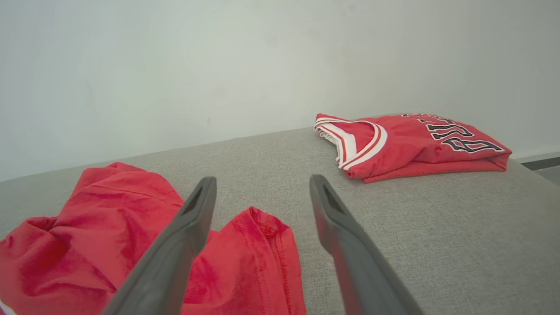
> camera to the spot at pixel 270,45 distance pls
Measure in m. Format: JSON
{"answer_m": 0.560}
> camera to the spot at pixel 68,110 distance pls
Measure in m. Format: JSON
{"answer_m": 0.587}
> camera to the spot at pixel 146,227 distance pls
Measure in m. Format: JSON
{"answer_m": 0.203}
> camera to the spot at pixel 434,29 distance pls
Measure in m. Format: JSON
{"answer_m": 0.561}
